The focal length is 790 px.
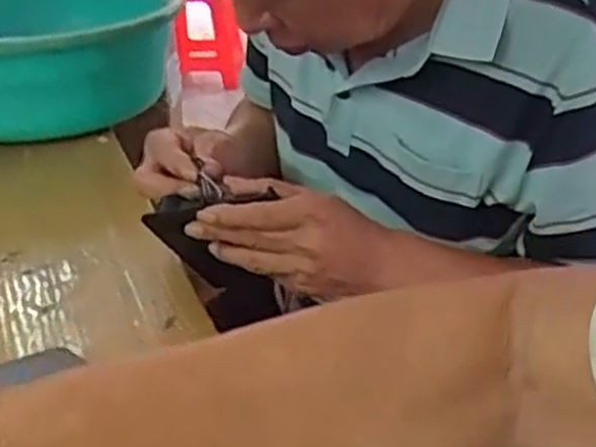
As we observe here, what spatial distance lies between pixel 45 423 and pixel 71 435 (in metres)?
0.011

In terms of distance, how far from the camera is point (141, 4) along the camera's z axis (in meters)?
1.189

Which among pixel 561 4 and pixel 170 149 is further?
pixel 170 149

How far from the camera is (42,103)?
3.309 feet

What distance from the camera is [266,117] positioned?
932 mm

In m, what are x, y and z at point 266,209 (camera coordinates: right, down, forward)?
(-0.022, -0.011, 0.599)

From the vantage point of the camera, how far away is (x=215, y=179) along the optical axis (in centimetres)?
65.0

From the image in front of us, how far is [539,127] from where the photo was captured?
0.581 m

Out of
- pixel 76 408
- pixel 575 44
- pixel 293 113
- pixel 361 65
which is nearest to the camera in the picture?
pixel 76 408

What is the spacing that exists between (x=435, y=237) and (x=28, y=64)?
55.5 centimetres

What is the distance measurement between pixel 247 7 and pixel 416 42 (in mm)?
139

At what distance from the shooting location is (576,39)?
561 millimetres

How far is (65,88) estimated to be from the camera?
3.291ft

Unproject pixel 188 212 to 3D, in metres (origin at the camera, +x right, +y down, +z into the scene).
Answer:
(-0.083, -0.009, 0.623)

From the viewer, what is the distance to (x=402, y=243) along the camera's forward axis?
66.5cm

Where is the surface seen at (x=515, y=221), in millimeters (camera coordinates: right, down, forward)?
(182, -1, 642)

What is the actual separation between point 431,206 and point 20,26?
0.810m

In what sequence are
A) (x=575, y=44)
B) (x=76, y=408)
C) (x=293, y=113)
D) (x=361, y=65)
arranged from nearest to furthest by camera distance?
(x=76, y=408) < (x=575, y=44) < (x=361, y=65) < (x=293, y=113)

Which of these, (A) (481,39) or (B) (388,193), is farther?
(B) (388,193)

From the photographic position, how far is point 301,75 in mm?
768

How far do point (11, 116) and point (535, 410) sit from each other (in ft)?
2.727

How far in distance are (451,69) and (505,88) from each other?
4.5 centimetres

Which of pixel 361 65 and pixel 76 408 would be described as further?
pixel 361 65
